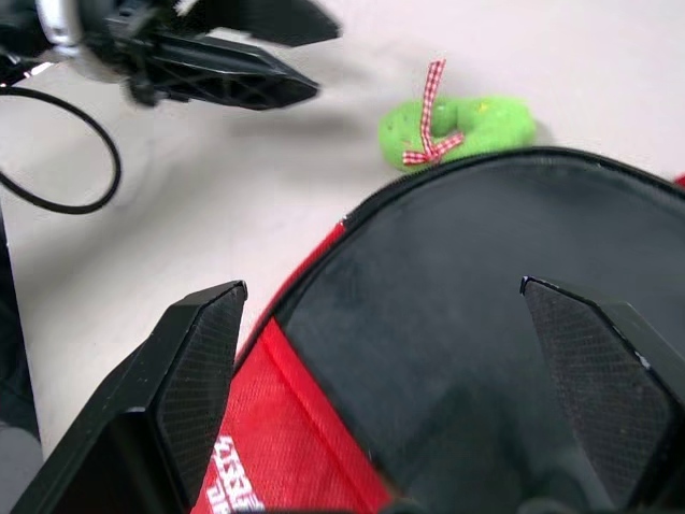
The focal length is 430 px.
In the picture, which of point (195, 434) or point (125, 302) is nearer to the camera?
point (195, 434)

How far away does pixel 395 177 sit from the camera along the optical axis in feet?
0.746

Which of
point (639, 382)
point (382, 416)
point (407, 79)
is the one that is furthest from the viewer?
point (407, 79)

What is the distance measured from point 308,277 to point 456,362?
73 millimetres

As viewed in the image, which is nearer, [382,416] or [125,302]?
[382,416]

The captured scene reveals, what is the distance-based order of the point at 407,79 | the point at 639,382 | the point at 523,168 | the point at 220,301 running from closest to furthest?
the point at 639,382
the point at 220,301
the point at 523,168
the point at 407,79

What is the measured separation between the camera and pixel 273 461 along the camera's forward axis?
0.136 m

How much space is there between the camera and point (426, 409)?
14.5 centimetres

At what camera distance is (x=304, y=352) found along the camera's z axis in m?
0.166

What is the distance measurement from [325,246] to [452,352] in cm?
7.4

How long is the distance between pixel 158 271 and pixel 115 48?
111 millimetres

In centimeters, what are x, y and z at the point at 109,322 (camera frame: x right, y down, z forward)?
(-12.3, 3.4, 22.1)

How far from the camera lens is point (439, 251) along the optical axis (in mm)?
186

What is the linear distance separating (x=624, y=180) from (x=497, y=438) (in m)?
0.123

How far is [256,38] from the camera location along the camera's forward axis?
0.238 meters

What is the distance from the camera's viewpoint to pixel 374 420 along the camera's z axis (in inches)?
5.70

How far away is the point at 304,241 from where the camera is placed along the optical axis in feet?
0.716

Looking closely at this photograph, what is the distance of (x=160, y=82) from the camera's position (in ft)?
0.664

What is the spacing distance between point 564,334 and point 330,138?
19.7cm

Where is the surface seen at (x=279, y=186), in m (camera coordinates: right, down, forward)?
(-0.037, -0.041, 0.245)

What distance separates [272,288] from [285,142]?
0.104 meters

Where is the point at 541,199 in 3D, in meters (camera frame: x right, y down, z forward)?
(0.086, -0.025, 0.185)
